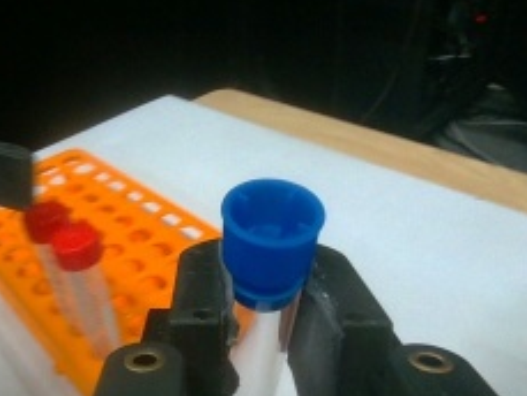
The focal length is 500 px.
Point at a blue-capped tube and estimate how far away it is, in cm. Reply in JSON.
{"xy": [272, 208], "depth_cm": 7.4}
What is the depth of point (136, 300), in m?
0.28
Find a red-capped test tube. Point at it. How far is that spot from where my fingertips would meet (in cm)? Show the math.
Where the fingertips would meet: pixel (248, 286), depth ≈ 11.2 cm
Red-capped test tube: pixel (86, 295), depth ≈ 21.7 cm
Ahead = object depth − fingertip depth = 21.7 − 11.2 = 10.5 cm
Right of the fingertips ≈ -6.2 cm
Down from the fingertips ≈ 1.0 cm
Distance = √(ahead² + right² + down²) = √(10.5² + (-6.2)² + 1.0²) = 12.2 cm
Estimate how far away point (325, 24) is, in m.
1.44
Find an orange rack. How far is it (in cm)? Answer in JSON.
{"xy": [150, 229], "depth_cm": 33.1}
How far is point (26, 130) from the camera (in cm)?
112.1
